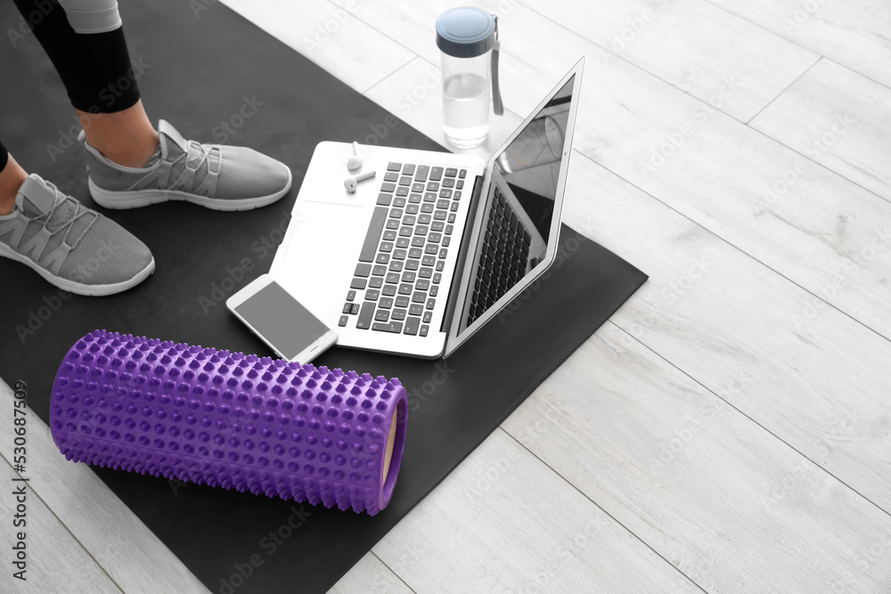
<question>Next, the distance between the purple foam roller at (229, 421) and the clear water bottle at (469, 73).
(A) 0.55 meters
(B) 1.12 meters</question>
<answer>A</answer>
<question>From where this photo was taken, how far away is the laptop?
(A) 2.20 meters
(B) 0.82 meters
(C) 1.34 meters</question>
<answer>C</answer>
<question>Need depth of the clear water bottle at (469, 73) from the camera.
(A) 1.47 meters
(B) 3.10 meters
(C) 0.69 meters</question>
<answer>A</answer>
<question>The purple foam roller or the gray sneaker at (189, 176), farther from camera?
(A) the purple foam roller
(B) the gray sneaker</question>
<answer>B</answer>
